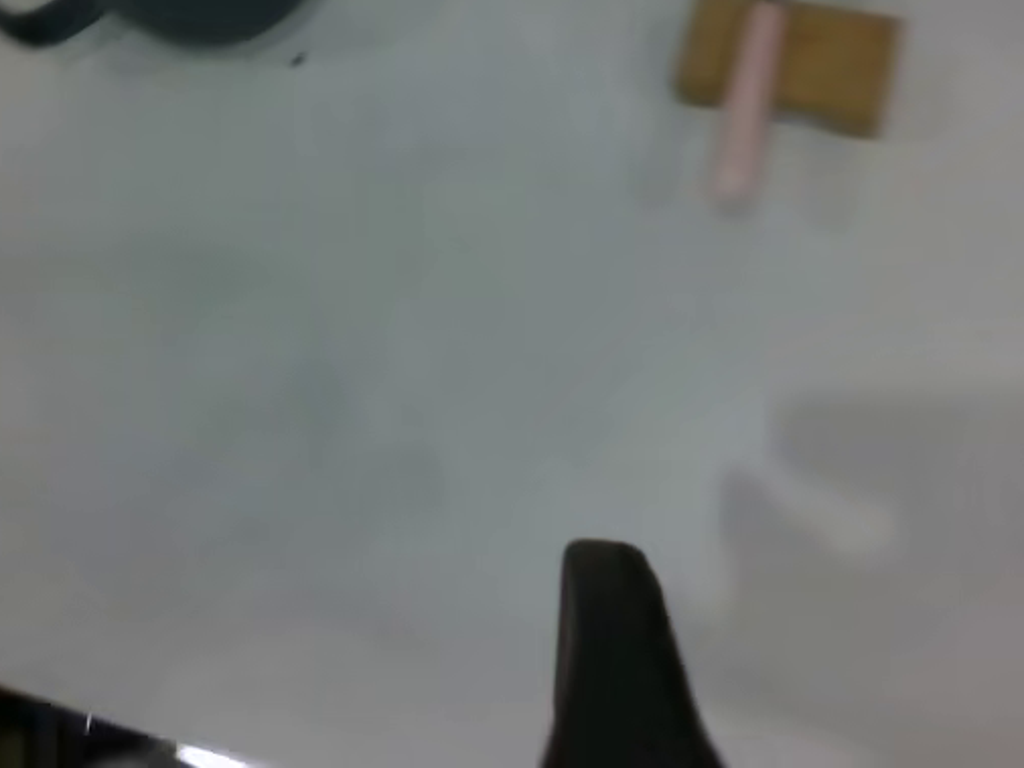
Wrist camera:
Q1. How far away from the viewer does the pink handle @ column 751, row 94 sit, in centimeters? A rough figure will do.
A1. 37 cm

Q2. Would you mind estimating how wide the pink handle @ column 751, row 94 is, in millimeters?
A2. 14 mm

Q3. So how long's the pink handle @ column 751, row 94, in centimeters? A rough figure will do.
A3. 6 cm

